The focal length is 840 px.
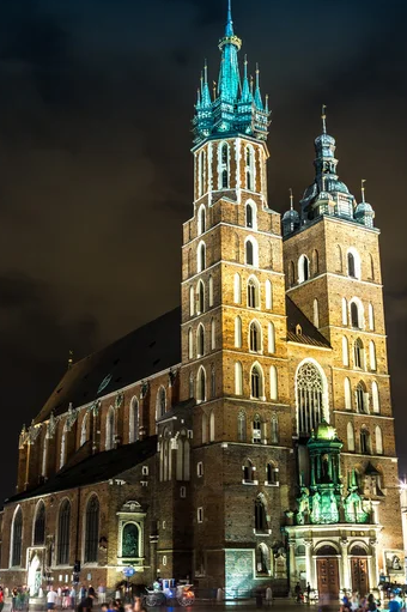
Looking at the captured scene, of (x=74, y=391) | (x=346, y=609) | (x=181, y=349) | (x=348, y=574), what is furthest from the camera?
(x=74, y=391)

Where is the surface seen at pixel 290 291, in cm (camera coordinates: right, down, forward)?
(639, -106, 6161)

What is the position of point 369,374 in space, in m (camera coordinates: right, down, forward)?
(11.23, 4.62, 56.72)

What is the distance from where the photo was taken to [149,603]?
44.1 m

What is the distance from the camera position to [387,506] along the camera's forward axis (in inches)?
2114

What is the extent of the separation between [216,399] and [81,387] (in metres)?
28.1

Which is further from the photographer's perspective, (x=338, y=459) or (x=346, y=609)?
(x=338, y=459)

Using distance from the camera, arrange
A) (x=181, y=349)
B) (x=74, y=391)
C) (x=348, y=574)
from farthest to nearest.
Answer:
1. (x=74, y=391)
2. (x=181, y=349)
3. (x=348, y=574)

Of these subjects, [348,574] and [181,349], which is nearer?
[348,574]

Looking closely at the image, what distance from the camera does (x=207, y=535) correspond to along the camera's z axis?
48.2m

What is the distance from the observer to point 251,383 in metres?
51.0

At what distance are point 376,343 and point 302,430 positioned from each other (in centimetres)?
938

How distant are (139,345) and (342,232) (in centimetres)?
1937

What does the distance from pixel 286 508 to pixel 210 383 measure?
28.3 feet

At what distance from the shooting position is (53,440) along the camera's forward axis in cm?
7521

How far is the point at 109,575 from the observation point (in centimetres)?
5062

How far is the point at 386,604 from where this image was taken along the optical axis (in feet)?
136

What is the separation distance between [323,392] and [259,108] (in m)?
20.7

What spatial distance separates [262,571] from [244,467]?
19.1ft

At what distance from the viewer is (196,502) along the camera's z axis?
49.8 metres

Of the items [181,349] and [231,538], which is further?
[181,349]

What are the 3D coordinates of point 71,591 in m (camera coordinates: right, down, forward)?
(-8.06, 17.36, 51.58)

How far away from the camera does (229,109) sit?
58.4 m
